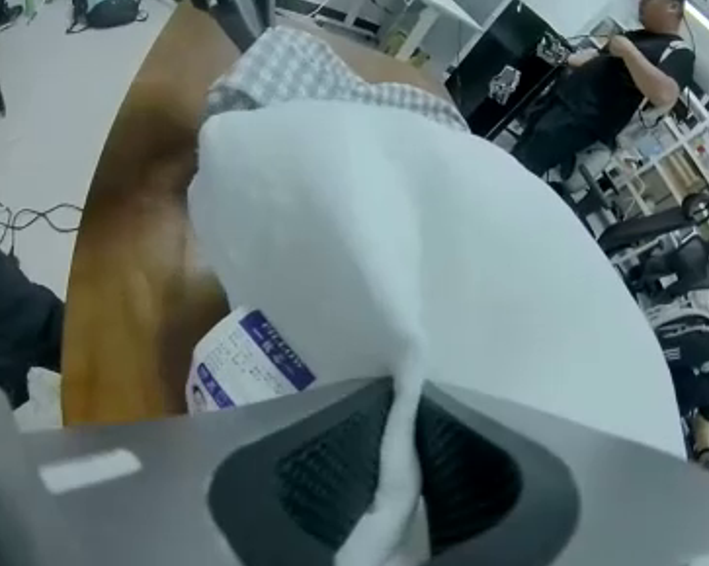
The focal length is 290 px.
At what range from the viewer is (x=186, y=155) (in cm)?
27.9

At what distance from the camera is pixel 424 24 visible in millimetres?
1199

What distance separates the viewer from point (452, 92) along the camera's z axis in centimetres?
159.6

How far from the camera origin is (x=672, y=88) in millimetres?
541

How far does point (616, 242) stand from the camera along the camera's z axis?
105.2cm

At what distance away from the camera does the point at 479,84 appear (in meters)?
1.409

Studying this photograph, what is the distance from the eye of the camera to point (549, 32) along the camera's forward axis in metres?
0.994

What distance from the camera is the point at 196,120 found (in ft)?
0.973

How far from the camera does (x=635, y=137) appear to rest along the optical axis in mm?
775
